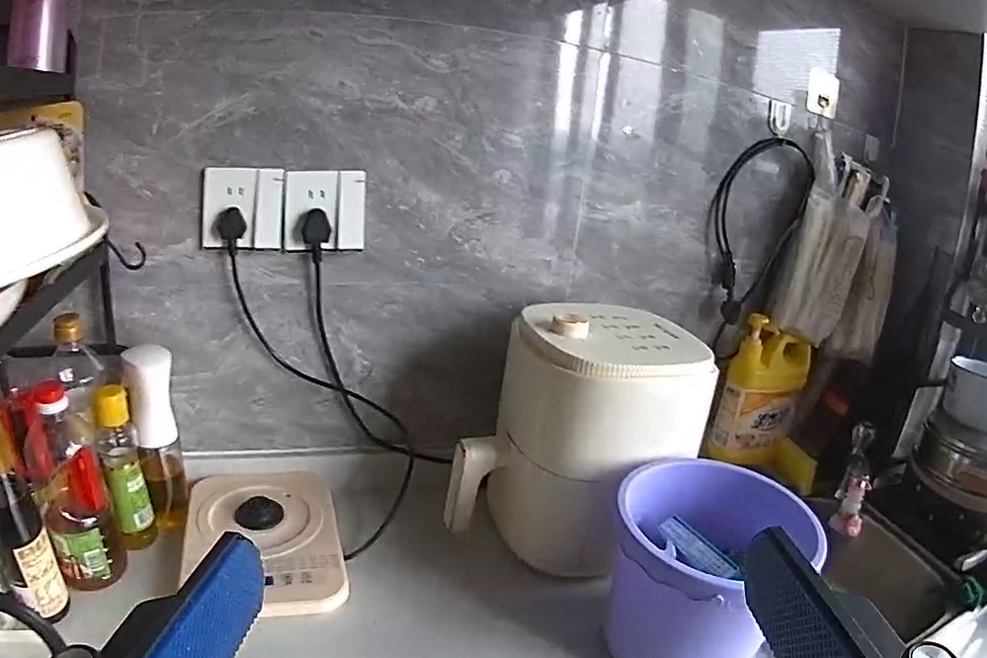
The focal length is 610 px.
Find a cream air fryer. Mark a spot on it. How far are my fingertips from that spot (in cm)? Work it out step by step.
Where the fingertips would meet: pixel (498, 526), depth: about 13.1 cm
Cream air fryer: pixel (608, 390), depth: about 55.0 cm
Forward = object depth - fingertip depth = 55.0 - 13.1 = 41.9 cm
Right of the fingertips: about 10.0 cm
Down from the fingertips: about -1.4 cm
Total distance = sqrt(forward^2 + right^2 + down^2) = sqrt(41.9^2 + 10.0^2 + (-1.4)^2) = 43.1 cm
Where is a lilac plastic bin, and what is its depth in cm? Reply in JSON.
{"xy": [679, 627], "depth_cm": 44.8}
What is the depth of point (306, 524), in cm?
62.6
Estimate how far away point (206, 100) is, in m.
0.53
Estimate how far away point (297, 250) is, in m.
0.63
